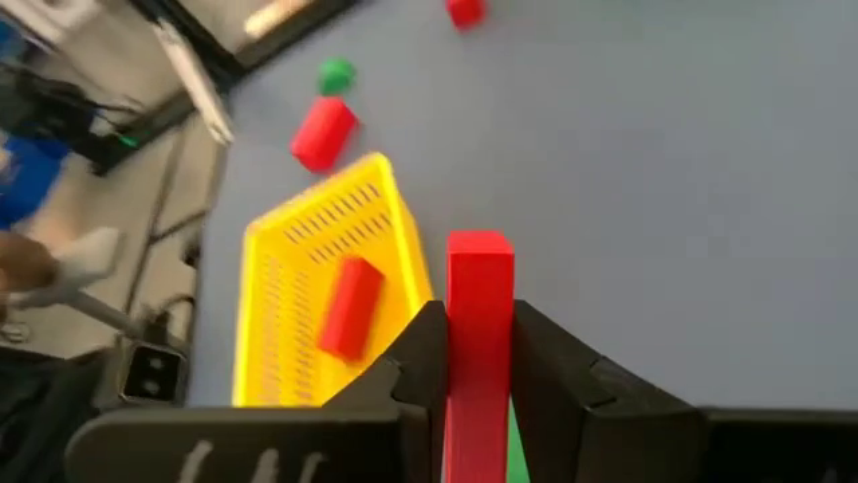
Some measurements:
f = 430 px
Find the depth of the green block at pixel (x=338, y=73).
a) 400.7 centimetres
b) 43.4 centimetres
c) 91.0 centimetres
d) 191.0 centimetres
b
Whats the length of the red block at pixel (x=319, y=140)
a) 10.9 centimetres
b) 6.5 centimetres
b
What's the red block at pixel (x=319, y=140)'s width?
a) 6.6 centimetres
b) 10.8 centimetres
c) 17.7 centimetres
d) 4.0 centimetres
d
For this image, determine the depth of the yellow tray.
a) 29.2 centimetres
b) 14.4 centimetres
a
